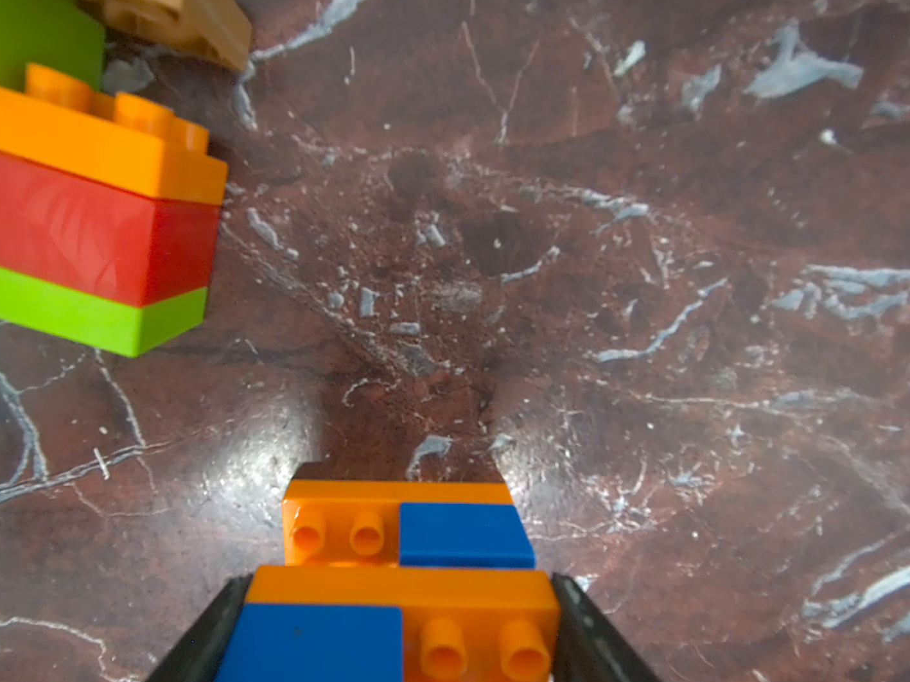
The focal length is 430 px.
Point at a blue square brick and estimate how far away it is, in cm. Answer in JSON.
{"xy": [306, 658], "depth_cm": 7.5}
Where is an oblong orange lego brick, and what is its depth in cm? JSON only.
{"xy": [144, 153], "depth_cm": 7.6}
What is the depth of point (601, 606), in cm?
13.8
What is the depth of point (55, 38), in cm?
8.5
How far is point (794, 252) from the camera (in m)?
0.111
